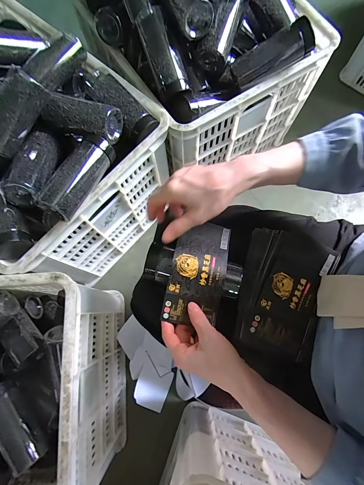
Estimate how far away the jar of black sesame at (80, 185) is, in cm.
47.1
